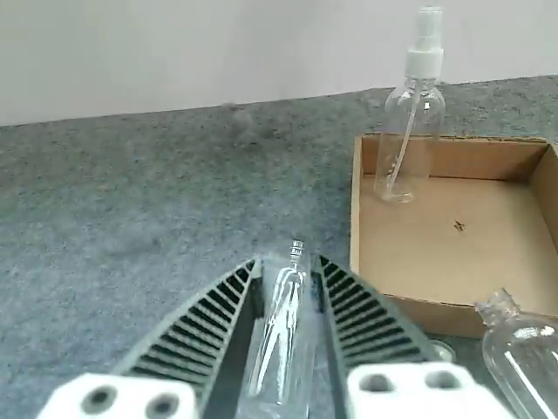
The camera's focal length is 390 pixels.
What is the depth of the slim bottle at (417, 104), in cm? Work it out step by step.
True size ≈ 4.0 cm
Endpoints: (387, 100), (445, 109)
Apparent size = √((445 - 387)² + (109 - 100)²) = 59 px
Distance = focal length · true size / apparent size = 390 · 4.0 / 59 = 26.4 cm
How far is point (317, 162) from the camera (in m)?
0.368
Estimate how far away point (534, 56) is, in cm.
43.3
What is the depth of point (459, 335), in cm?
24.4
